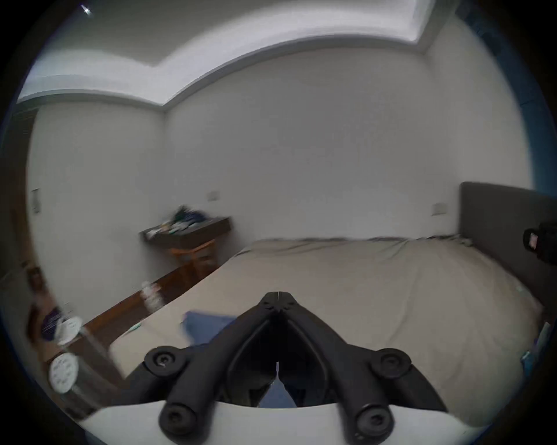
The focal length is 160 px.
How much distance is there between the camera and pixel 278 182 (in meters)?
1.420

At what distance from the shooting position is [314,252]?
1188 mm

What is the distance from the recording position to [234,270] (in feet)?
3.409

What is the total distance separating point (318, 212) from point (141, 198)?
2.009 meters

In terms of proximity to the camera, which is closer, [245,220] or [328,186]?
[328,186]

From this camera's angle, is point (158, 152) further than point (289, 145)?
Yes

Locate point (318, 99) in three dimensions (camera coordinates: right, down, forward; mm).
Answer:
(339, -1047, 1115)

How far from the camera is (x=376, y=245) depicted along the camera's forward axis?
1.145 m

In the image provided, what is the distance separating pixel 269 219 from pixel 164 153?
5.865 feet

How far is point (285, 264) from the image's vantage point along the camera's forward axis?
105.0cm

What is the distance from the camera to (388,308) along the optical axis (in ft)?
1.673

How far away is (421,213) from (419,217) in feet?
0.121

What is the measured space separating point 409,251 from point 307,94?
150.2 centimetres

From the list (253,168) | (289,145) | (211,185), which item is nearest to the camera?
(289,145)

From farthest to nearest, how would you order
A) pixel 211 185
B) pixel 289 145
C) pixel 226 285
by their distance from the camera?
pixel 211 185 > pixel 289 145 > pixel 226 285

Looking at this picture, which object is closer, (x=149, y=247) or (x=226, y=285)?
(x=226, y=285)

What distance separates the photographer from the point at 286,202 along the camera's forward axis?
143.7 cm

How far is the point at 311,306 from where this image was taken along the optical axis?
630 millimetres

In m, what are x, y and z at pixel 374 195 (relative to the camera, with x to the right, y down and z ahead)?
(0.767, -0.218, 1.169)

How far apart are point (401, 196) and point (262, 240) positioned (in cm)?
129.5

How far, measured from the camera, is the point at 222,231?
1557 millimetres

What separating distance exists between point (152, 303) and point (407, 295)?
6.131 ft

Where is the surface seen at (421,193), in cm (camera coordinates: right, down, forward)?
(116.8, -24.0, 101.2)
